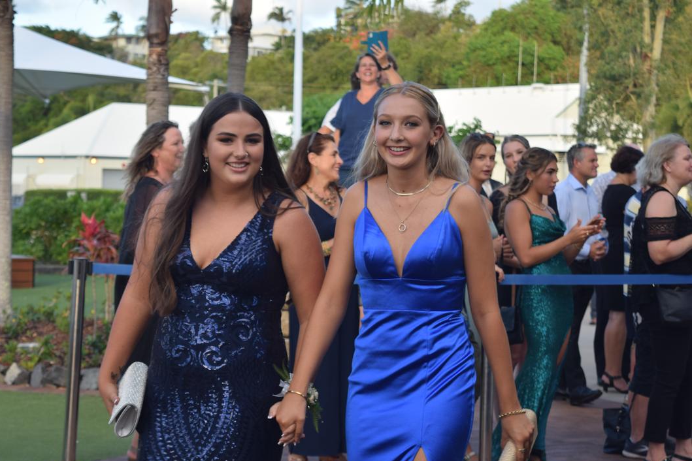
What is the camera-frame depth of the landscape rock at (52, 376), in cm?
882.8
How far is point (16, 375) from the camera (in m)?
8.930
